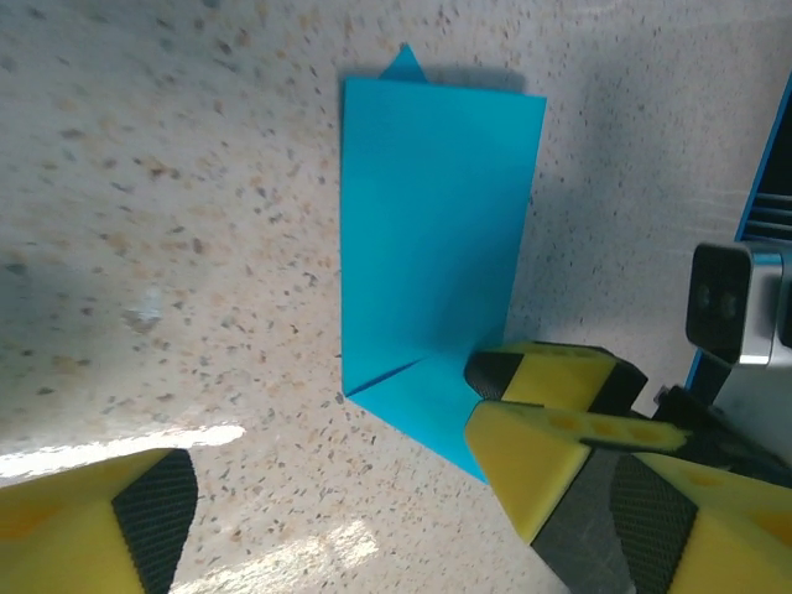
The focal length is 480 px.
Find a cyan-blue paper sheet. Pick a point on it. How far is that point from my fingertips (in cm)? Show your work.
Where the fingertips would meet: pixel (402, 473), depth ~ 9.3 cm
Cyan-blue paper sheet: pixel (438, 160), depth ~ 16.4 cm
Forward = object depth - fingertip depth = 16.4 - 9.3 = 7.1 cm
Right of the fingertips ~ 1.3 cm
Down from the fingertips ~ -8.1 cm
Distance = sqrt(forward**2 + right**2 + down**2) = sqrt(7.1**2 + 1.3**2 + (-8.1)**2) = 10.8 cm
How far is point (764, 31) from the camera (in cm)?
41.9
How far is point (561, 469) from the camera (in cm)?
13.4
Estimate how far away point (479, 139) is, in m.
0.176
